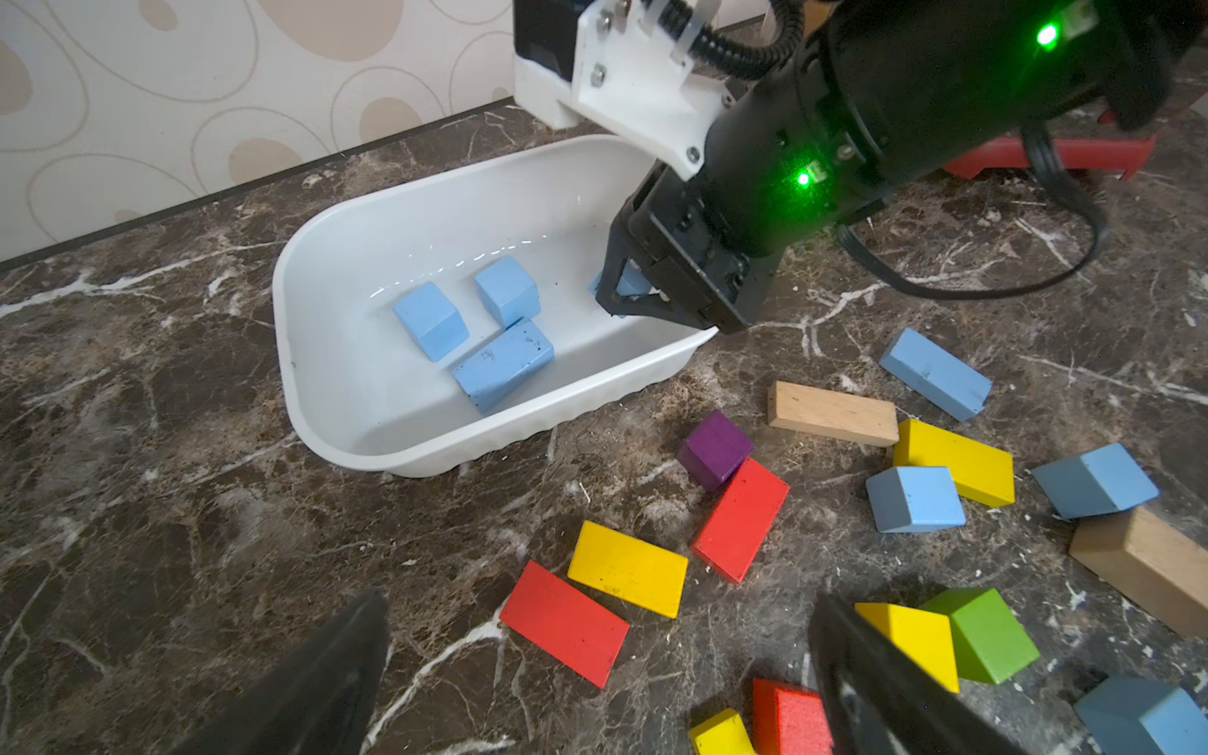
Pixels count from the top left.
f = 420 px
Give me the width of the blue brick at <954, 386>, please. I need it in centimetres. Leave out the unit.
3.2
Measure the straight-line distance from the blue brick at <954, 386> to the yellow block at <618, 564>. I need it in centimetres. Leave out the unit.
24.2
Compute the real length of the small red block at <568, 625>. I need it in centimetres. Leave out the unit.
5.9
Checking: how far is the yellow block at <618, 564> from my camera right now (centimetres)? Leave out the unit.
22.3
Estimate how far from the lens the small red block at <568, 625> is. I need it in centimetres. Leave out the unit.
21.1
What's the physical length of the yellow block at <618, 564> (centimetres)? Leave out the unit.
5.8
